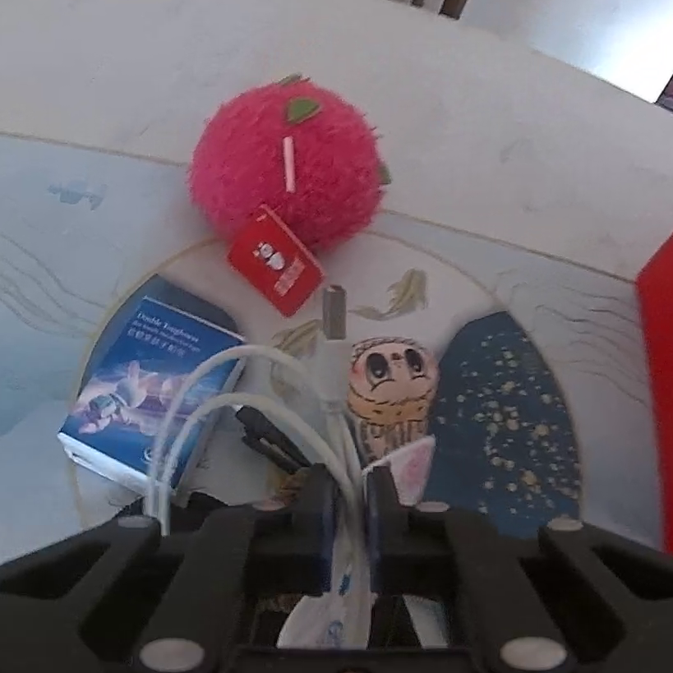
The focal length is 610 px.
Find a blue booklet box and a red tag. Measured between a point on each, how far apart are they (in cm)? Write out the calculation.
Blue booklet box: at (151, 393), depth: about 22.8 cm
Red tag: at (276, 261), depth: about 28.1 cm
Difference across the image: about 7.1 cm
Depth difference = 28.1 - 22.8 = 5.3 cm
Total distance = sqrt(difference across the image^2 + depth difference^2) = sqrt(7.1^2 + 5.3^2) = 8.9 cm
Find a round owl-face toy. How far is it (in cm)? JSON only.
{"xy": [394, 384], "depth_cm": 25.8}
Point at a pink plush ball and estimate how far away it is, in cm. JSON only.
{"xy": [287, 179], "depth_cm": 26.4}
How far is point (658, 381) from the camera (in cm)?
32.4
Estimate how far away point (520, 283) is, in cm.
35.1
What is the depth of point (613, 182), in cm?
44.1
